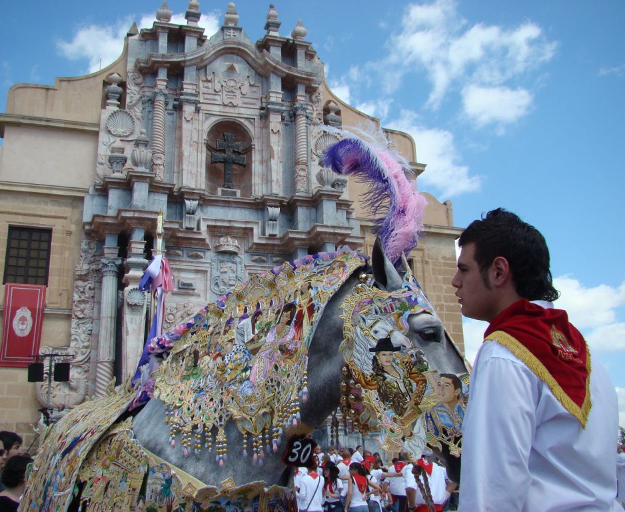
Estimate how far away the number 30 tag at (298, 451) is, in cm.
285.4
